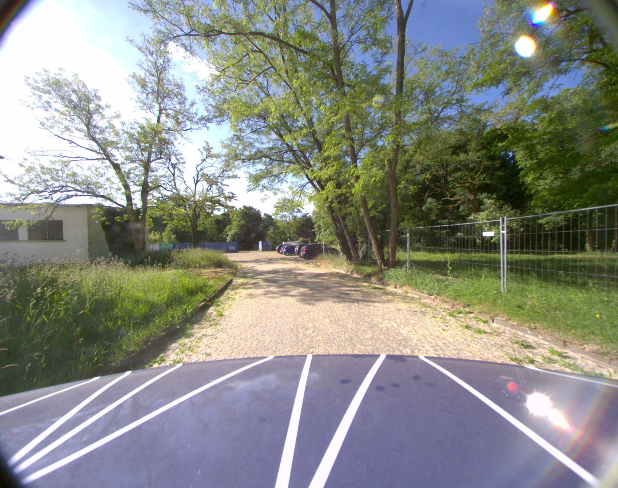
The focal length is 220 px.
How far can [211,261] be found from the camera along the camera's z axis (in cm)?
1640

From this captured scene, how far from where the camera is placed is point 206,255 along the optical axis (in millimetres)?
16549

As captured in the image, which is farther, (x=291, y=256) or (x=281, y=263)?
(x=291, y=256)

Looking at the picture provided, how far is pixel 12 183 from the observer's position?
10.6 meters

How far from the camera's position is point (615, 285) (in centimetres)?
674

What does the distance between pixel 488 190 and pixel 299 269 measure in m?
29.9

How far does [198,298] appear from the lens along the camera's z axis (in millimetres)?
6627

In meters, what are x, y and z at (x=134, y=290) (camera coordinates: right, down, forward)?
(-4.18, 1.06, 5.16)

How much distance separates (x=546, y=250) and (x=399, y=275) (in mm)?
22197

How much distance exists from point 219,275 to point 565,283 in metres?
14.7

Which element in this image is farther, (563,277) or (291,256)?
(291,256)

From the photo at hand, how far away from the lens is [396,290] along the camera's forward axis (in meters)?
7.42

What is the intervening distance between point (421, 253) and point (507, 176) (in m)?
18.1

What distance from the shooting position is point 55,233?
47.5ft

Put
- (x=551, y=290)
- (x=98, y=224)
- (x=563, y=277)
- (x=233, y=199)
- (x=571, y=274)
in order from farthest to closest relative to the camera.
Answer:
1. (x=233, y=199)
2. (x=98, y=224)
3. (x=571, y=274)
4. (x=563, y=277)
5. (x=551, y=290)

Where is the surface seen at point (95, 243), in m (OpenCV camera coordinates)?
(-15.57, -0.20, 15.77)

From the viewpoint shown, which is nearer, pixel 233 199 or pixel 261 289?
pixel 261 289

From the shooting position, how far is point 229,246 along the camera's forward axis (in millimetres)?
50158

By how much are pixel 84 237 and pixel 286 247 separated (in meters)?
20.1

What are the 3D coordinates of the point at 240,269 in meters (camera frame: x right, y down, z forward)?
(-5.33, 1.78, 16.51)

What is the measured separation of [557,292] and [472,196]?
75.2 feet

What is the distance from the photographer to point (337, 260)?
49.8 feet

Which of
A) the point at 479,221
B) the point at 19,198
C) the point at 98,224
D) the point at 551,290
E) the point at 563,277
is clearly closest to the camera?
the point at 551,290
